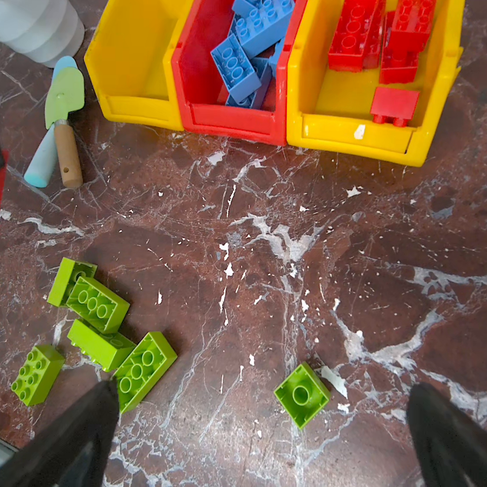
**Lining up with the yellow bin at x=329, y=96 — what's the left/right and up/down move for the gripper?**
To point right at the yellow bin at x=329, y=96, I need to shift 3.1 inches to the right and 2.4 inches up.

**Say which of the small green lego at x=302, y=393 and the small green brick at x=151, y=357 is closer to the gripper's fingertips.**
Of the small green lego at x=302, y=393 and the small green brick at x=151, y=357, the fingers are closer to the small green lego.

